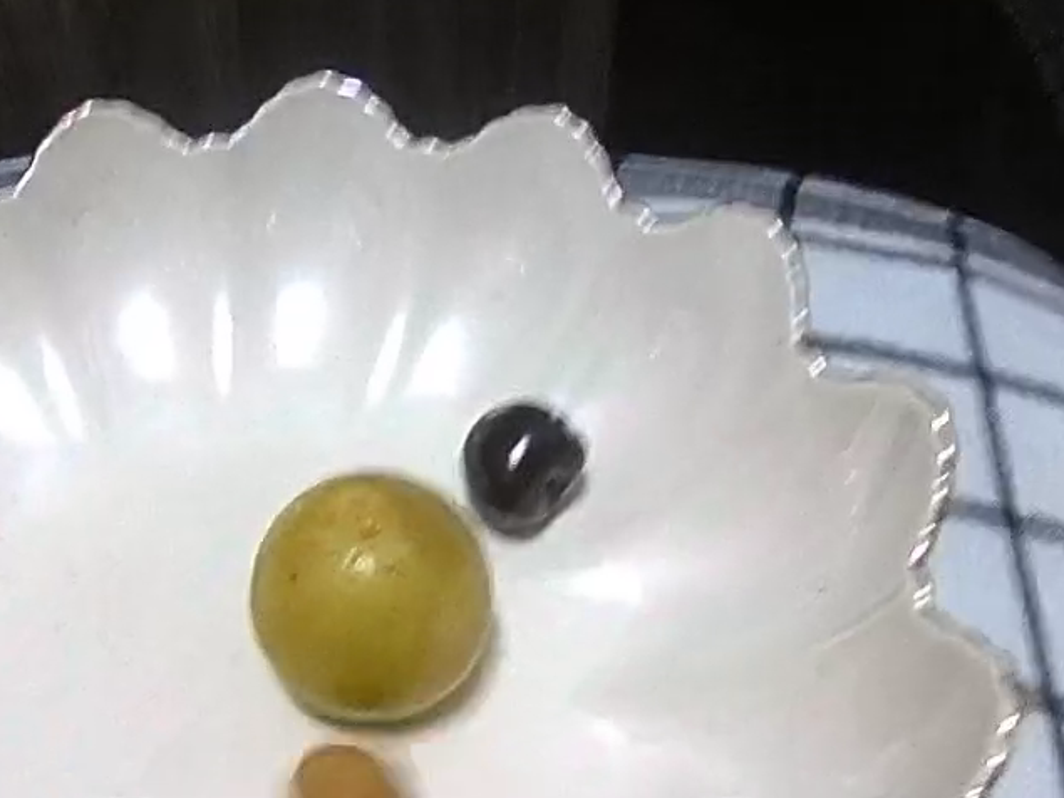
Does the green round fruit @ x=369, y=579 measure under 3 cm across?
A. Yes
B. No

B. No

Camera directions only: what left/right, up/down and forward/back move takes the dark fruit @ x=526, y=466 to the green round fruit @ x=369, y=579?
A. right: 3 cm, then down: 2 cm, then back: 4 cm
B. left: 3 cm, then down: 2 cm, then back: 4 cm
C. left: 3 cm, then up: 2 cm, then back: 4 cm
D. right: 3 cm, then up: 2 cm, then back: 4 cm

B. left: 3 cm, then down: 2 cm, then back: 4 cm

